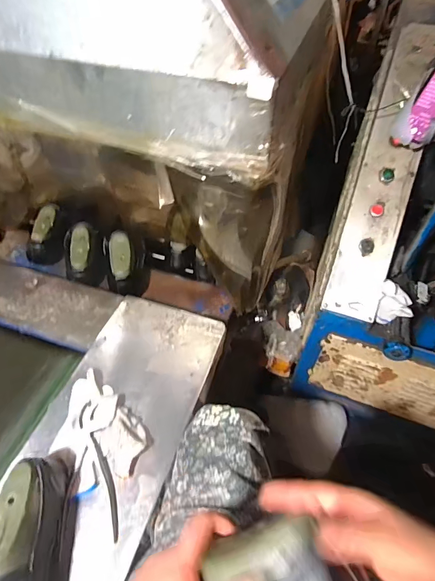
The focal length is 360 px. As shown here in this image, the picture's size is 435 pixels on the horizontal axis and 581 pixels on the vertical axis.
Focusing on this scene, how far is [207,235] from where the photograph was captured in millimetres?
724

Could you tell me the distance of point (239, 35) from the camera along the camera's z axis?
42.3cm

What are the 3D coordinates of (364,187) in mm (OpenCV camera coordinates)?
(361, -255, 851)

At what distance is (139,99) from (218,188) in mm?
192

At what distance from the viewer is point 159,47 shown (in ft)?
1.487

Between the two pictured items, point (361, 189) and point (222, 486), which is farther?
point (361, 189)

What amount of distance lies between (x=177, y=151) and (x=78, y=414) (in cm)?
45.3

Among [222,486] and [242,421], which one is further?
[242,421]

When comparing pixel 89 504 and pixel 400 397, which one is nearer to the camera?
pixel 89 504

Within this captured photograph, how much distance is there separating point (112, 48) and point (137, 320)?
0.457 metres

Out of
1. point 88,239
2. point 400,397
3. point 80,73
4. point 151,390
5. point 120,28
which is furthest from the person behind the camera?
point 400,397

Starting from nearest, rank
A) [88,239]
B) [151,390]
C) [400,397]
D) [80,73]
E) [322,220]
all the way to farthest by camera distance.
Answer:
[80,73], [151,390], [88,239], [400,397], [322,220]

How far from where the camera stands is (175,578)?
32.4 cm

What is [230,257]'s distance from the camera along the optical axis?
0.758 metres

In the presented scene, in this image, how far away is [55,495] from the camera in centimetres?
49.4

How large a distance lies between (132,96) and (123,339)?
1.371ft

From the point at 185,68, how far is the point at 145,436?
53.7cm

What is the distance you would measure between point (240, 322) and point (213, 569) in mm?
717

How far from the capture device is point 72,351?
2.303ft

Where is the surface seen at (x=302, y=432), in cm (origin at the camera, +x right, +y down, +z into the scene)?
(27.5, 45.0, 118.4)

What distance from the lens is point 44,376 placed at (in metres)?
0.676

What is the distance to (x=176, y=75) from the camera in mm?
466

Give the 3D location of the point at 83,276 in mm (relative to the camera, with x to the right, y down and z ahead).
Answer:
(-300, -35, 812)
